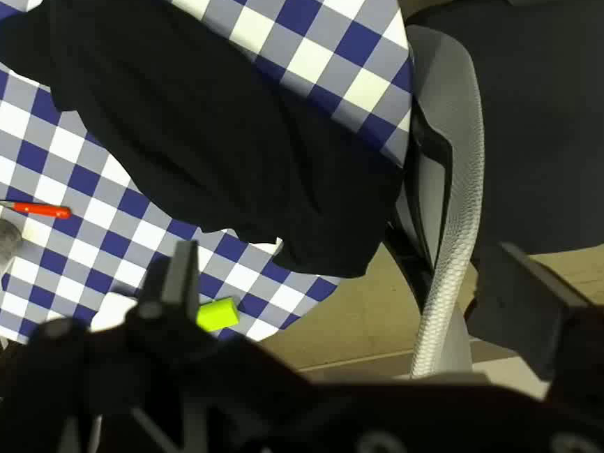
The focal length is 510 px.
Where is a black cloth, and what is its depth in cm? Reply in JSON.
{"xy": [235, 155], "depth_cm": 65.1}
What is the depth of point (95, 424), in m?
0.108
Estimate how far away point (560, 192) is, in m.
0.954
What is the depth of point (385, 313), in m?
1.727
